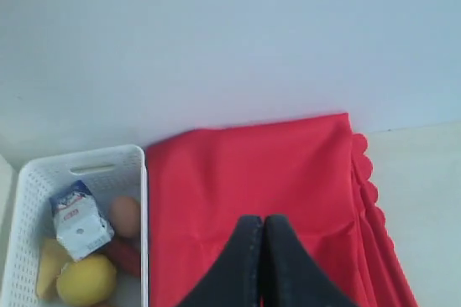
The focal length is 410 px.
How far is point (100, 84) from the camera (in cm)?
45.0
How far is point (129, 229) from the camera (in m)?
0.514
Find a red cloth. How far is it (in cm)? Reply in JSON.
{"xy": [304, 169], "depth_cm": 53.4}
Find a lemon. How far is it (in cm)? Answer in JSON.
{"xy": [87, 281], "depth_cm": 46.7}
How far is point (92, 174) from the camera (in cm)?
54.0
